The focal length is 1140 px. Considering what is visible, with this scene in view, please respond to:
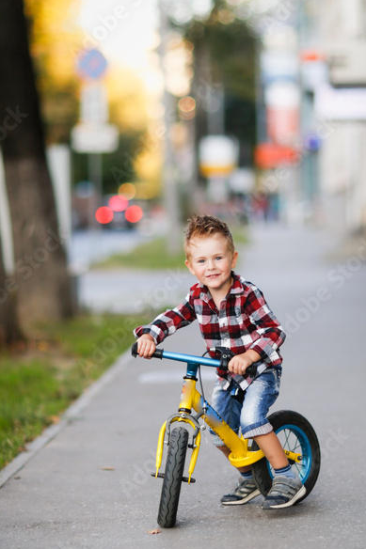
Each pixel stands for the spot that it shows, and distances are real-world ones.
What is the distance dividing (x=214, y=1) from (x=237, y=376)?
30730 mm

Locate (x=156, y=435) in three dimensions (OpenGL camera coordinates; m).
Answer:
(-0.19, -1.14, -8.01)

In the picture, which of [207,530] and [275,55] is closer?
[207,530]

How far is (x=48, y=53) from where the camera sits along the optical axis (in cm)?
3834

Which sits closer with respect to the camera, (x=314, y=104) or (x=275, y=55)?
(x=314, y=104)

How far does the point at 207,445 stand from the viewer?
7.86m

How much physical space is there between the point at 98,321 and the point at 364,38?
1608 centimetres

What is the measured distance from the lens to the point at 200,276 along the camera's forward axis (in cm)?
527

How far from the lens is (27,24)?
44.8 ft

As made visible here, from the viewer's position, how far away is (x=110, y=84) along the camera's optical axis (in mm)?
70793

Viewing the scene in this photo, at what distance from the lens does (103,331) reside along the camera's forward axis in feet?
45.4

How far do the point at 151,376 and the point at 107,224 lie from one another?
1809 inches

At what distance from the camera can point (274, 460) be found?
18.4 ft

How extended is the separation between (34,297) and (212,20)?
23.2 meters

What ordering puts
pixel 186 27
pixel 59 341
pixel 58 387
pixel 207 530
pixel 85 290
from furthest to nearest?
pixel 186 27 > pixel 85 290 > pixel 59 341 > pixel 58 387 > pixel 207 530

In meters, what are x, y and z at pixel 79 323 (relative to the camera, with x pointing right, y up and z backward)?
(-1.31, -0.62, -14.44)

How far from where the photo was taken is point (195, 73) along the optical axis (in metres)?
38.9

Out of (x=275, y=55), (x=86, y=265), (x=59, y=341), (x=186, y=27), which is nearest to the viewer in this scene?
(x=59, y=341)

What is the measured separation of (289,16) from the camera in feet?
144

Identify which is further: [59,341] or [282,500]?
[59,341]

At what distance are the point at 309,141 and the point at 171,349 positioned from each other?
143ft

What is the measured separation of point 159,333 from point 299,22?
55.8 meters

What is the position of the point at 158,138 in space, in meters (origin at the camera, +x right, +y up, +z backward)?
(-0.87, 4.84, -40.98)
